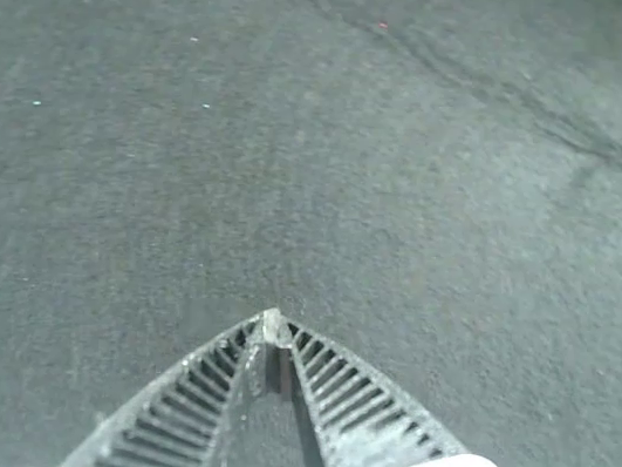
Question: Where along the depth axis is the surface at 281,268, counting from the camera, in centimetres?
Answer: 16.7cm

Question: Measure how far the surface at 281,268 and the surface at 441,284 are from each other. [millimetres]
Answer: 49mm

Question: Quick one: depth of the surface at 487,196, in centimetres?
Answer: 16.4cm

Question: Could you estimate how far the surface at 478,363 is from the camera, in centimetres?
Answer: 14.8cm

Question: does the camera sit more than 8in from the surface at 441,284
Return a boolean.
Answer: False

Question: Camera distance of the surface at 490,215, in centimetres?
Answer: 16.2cm

